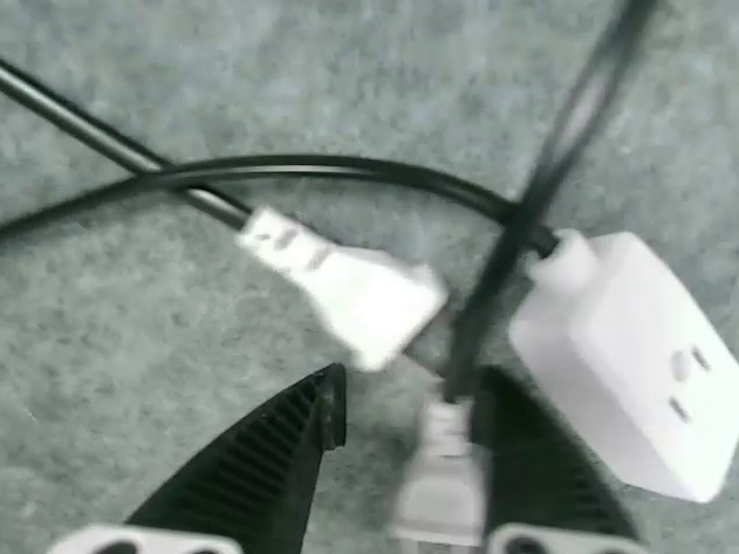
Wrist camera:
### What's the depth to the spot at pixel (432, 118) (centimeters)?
10.4 centimeters

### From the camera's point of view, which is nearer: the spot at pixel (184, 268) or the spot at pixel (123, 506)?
the spot at pixel (184, 268)

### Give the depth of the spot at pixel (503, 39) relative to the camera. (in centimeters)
9.8 centimeters

